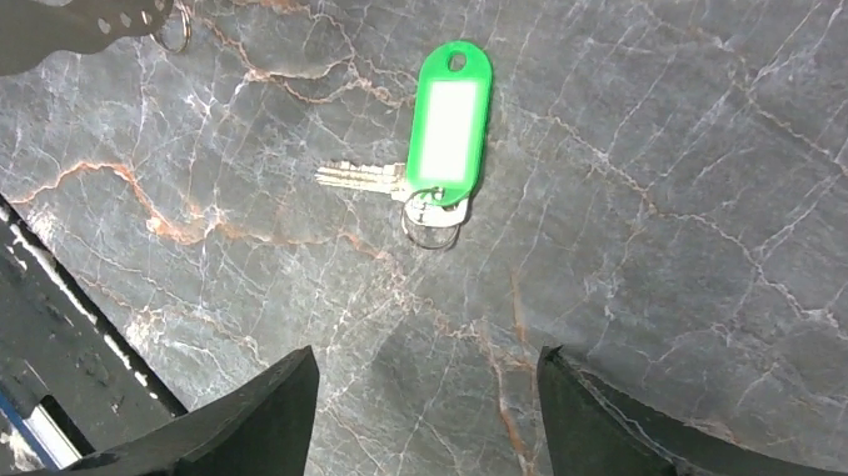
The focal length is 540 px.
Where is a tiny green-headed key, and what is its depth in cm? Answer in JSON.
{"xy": [455, 79], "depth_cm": 15.8}
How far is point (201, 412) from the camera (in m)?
0.098
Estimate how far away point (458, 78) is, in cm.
15.7
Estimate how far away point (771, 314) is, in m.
0.138
